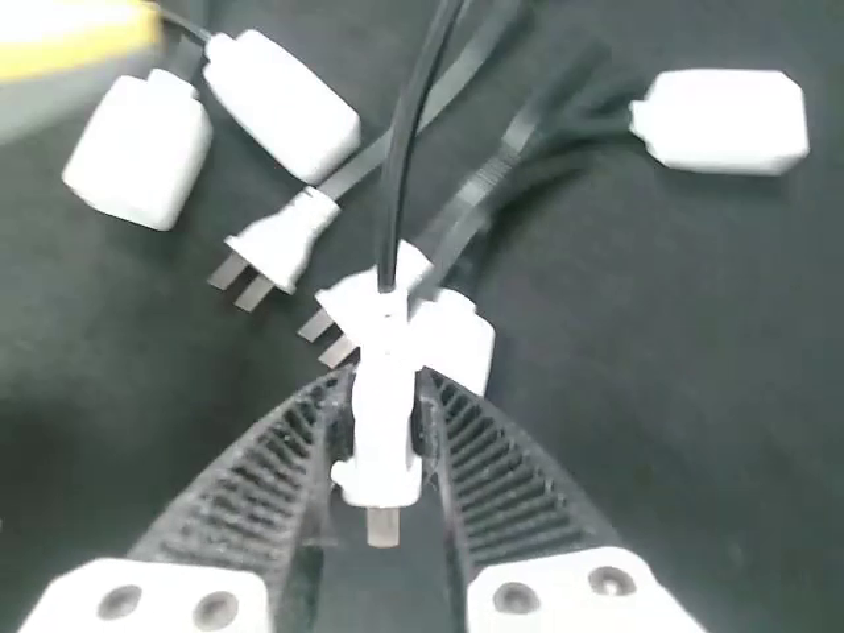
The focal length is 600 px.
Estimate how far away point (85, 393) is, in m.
0.21
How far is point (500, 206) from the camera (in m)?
0.23
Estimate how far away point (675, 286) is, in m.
0.23
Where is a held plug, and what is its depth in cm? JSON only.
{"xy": [380, 441], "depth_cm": 11.9}
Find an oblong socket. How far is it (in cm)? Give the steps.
Location: (724, 119)
Edge pixels: (719, 69), (719, 173)
Size in the image = 173 − 69 = 104 px
Actual size ≈ 3.8 cm
Depth = focal length × actual size ÷ size in the image = 600 × 3.8 ÷ 104 = 21.9 cm
